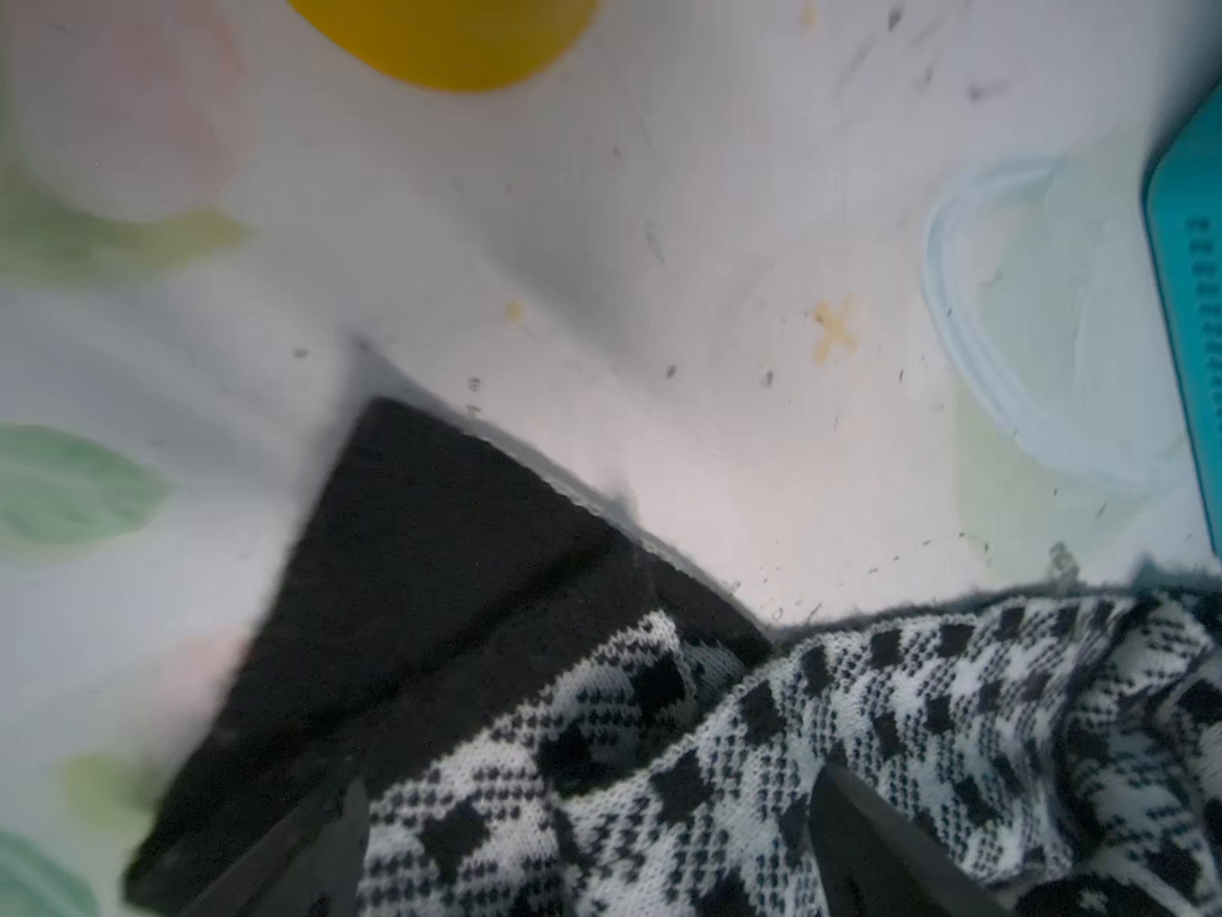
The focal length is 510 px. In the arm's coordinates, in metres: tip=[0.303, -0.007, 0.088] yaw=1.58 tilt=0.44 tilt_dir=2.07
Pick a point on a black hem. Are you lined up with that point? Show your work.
Black hem: pixel (426, 556)
Spot straight below the gripper: (497, 601)
Offset right in the image ≈ -0.020 m
Offset up in the image ≈ 0.017 m
Image right, in the arm's axes = (cos(yaw), sin(yaw)) = (cos(1.58), sin(1.58)) = (-0.009, 1.000)
Image up, in the arm's axes = (-sin(yaw), cos(yaw)) = (-1.000, -0.009)
Move = offset right × image right + offset up × image up = -0.020 × (-0.009, 1.000) + 0.017 × (-1.000, -0.009) = (-0.017, -0.020) m
Goal = tip + move = (0.303, -0.007) + (-0.017, -0.020) = (0.286, -0.027) m
Length of the move = √((-0.017)² + (-0.020)²) = 0.026 m
Lined up (within 0.02 m)? 0.026 ≥ 0.02, so no
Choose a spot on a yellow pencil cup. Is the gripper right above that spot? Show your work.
Yellow pencil cup: pixel (441, 39)
Spot straight below the gripper: (497, 601)
Offset right in the image ≈ -0.007 m
Offset up in the image ≈ 0.138 m
Image right, in the arm's axes = (cos(yaw), sin(yaw)) = (cos(1.58), sin(1.58)) = (-0.009, 1.000)
Image up, in the arm's axes = (-sin(yaw), cos(yaw)) = (-1.000, -0.009)
Move = offset right × image right + offset up × image up = -0.007 × (-0.009, 1.000) + 0.138 × (-1.000, -0.009) = (-0.138, -0.008) m
Goal = tip + move = (0.303, -0.007) + (-0.138, -0.008) = (0.165, -0.015) m
Length of the move = √((-0.138)² + (-0.008)²) = 0.138 m
Lined up (within 0.02 m)? 0.138 ≥ 0.02, so no
